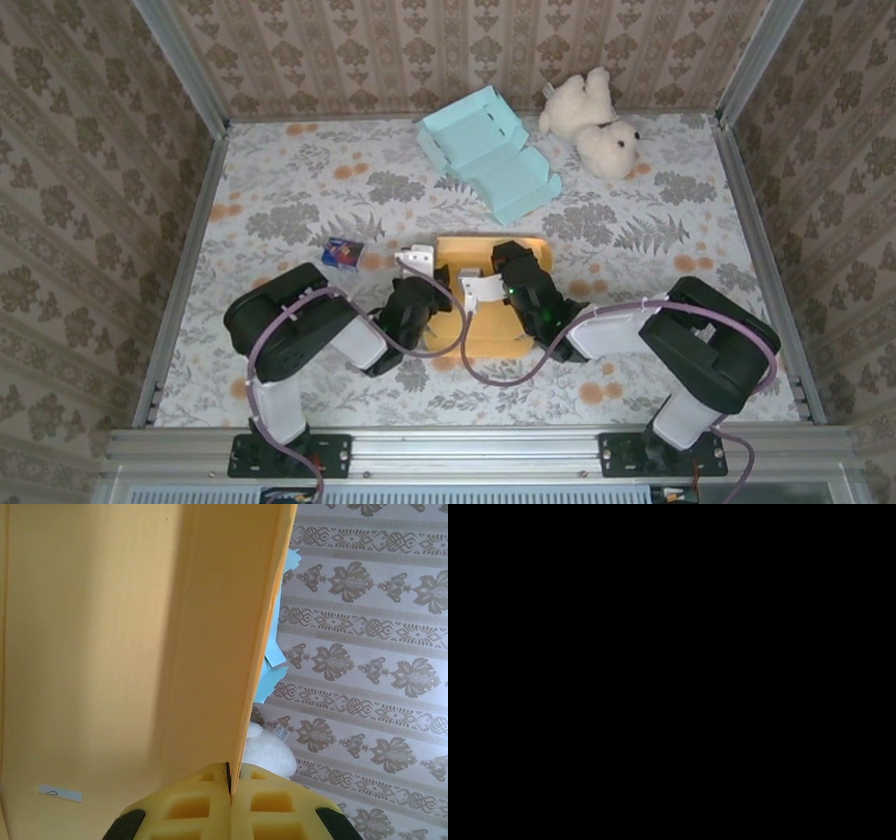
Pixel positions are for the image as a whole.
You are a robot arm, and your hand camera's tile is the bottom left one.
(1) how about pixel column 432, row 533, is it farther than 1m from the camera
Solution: no
